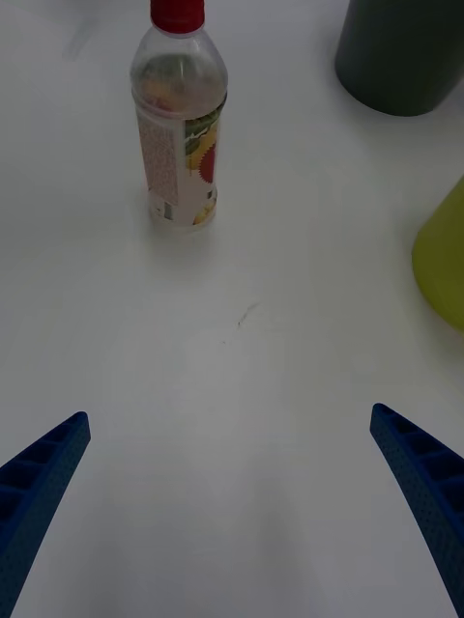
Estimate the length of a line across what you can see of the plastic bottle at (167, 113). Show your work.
True size ≈ 5.9 cm
Opposite edges: (136, 113), (220, 113)
Size in pixels = 220 - 136 = 84 px
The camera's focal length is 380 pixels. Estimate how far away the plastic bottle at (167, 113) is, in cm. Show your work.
Depth = focal length * true size / size in pixels = 380 * 5.9 / 84 = 26.7 cm
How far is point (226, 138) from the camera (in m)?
0.435
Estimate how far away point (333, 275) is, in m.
0.386
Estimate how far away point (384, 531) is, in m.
0.308
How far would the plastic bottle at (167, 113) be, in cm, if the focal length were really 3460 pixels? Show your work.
Depth = focal length * true size / size in pixels = 3460 * 5.9 / 84 = 243.0 cm
